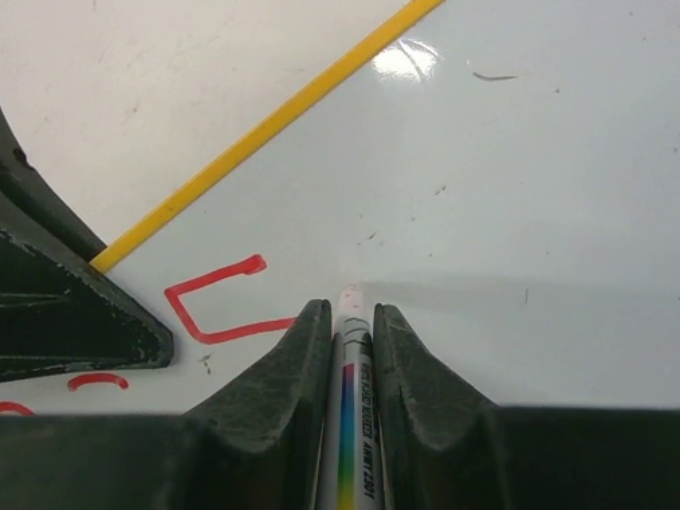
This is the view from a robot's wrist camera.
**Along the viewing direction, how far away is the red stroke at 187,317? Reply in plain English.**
The camera sees the red stroke at 187,317 at a depth of 0.190 meters.

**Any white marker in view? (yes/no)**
Yes.

